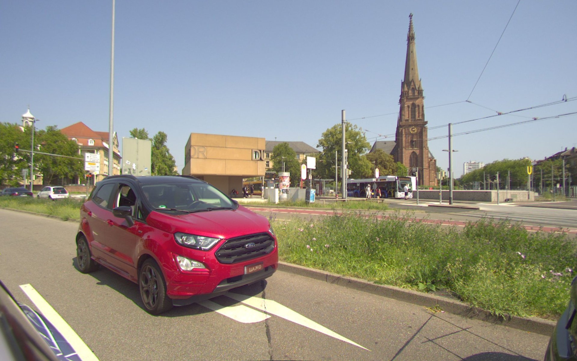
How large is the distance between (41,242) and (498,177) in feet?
127

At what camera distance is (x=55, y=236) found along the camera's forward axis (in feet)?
29.3

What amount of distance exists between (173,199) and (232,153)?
3193 centimetres

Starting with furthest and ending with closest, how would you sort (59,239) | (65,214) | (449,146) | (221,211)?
(449,146), (65,214), (59,239), (221,211)

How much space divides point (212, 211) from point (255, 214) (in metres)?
0.65

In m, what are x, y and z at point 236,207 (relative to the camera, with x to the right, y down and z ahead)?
(-0.72, 0.42, 4.61)

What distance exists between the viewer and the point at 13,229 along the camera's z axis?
1073 cm

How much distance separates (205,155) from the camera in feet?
117

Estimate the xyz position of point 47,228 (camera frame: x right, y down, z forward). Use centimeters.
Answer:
(-843, 170, 1070)

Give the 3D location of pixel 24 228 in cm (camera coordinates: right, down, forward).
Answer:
(-938, 171, 1083)

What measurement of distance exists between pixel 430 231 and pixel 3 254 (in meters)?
9.03

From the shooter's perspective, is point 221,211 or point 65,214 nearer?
point 221,211

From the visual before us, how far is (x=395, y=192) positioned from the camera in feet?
122

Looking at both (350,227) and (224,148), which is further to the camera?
(224,148)

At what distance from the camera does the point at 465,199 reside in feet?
129

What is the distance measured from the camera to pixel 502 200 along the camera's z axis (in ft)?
120

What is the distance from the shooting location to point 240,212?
4153 mm

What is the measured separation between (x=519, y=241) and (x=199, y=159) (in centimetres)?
3326

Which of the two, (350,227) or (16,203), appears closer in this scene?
(350,227)

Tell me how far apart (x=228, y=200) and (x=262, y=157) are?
33.5 m

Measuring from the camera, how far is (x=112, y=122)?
13.7 meters

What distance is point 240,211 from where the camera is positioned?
415 centimetres

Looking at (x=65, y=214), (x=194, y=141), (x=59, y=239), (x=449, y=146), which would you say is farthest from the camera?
(x=194, y=141)
